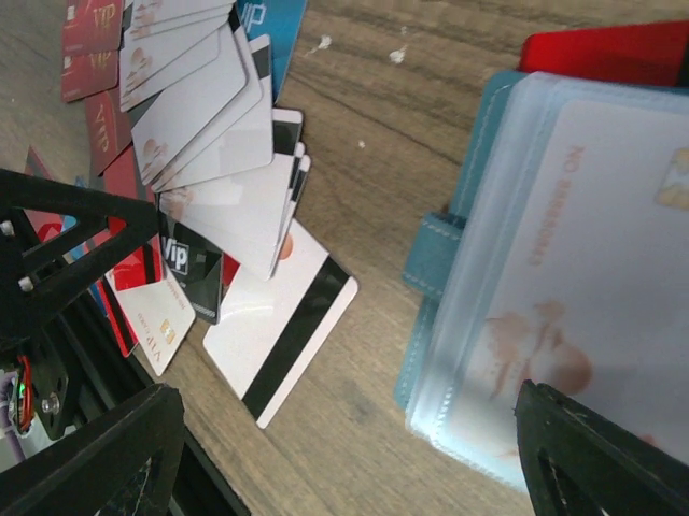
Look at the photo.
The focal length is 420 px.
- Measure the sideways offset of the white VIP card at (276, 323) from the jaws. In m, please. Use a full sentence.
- The left/right gap between the gripper fingers and the white VIP card at (276, 323) measures 0.030 m left.
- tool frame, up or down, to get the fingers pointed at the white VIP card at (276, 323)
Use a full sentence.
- To aim directly at the white VIP card at (276, 323), the end effector must shift, in its own frame, down.
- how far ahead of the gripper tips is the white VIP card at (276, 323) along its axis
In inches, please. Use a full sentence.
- Moving straight along its axis, the tool tip reaches the level of the white VIP card at (276, 323) after 3.0 in.
